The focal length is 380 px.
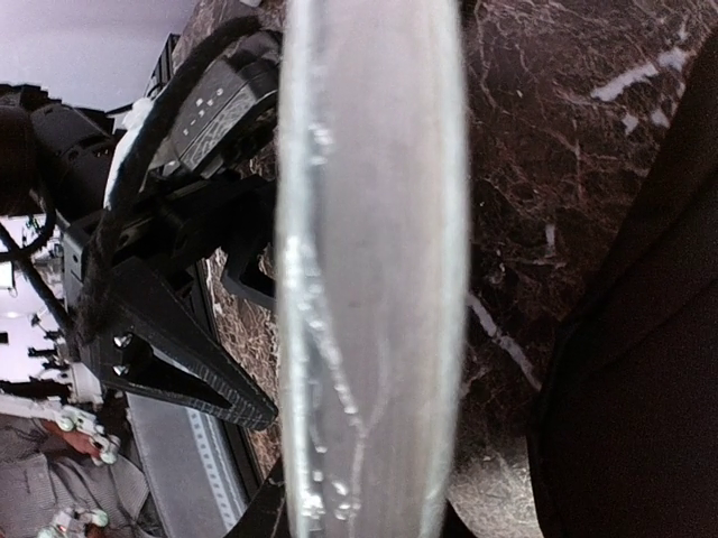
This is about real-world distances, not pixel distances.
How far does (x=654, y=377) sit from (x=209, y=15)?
1.520 ft

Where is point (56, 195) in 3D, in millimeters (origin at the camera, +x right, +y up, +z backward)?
(-140, 35, -145)

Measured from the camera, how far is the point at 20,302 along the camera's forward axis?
8.399ft

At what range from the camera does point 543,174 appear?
120 millimetres

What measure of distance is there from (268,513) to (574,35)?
0.17 metres

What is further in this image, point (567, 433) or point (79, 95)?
point (79, 95)

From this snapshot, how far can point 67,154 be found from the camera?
5.78 inches

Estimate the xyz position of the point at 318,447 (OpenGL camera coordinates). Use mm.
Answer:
(-5, -31, -63)

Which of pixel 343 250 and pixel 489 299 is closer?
pixel 343 250

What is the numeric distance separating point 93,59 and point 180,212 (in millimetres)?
500

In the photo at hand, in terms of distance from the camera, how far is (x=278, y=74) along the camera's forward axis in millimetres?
103

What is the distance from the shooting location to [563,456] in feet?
0.24

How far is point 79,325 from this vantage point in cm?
12.2

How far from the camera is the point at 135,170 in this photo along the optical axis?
0.276 ft

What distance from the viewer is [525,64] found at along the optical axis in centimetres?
12.0

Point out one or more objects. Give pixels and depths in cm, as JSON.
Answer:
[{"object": "packet", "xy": [370, 280], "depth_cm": 6.1}]

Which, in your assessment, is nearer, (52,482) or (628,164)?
(628,164)

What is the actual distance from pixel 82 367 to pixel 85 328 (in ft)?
3.21
